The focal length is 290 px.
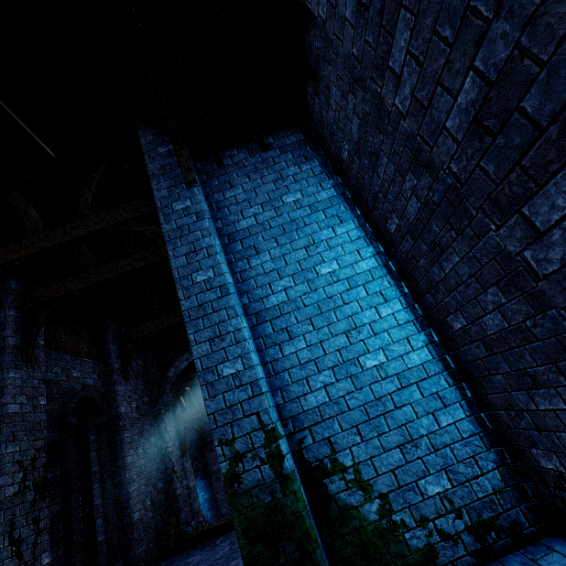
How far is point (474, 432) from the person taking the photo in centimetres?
363

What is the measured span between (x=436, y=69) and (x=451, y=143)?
47 cm

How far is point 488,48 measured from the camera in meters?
1.57

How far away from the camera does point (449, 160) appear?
2.10 metres

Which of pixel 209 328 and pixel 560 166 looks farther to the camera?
pixel 209 328

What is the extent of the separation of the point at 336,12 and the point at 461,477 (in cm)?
513

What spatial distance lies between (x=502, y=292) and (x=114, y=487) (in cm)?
1050

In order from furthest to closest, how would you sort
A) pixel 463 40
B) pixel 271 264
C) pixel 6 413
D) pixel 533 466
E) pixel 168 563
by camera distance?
1. pixel 168 563
2. pixel 6 413
3. pixel 271 264
4. pixel 533 466
5. pixel 463 40

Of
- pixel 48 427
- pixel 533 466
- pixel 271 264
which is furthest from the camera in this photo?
pixel 48 427

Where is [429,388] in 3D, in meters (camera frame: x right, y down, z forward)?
(1.93, 1.40, 3.87)

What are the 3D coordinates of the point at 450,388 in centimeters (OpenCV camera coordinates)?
(219, 139, 385)

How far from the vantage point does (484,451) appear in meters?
3.55

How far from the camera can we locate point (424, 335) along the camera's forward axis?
164 inches

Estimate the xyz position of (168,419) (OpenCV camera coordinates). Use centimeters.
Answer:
(-484, 576, 1221)

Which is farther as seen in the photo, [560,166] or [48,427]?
[48,427]

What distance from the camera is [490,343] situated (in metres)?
3.14

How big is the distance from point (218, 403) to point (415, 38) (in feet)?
13.2

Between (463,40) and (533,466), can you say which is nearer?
(463,40)

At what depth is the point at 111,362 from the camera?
997cm

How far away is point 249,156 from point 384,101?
309 cm

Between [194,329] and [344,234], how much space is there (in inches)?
111

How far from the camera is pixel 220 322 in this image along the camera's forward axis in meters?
4.18

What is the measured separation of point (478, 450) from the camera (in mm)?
3557
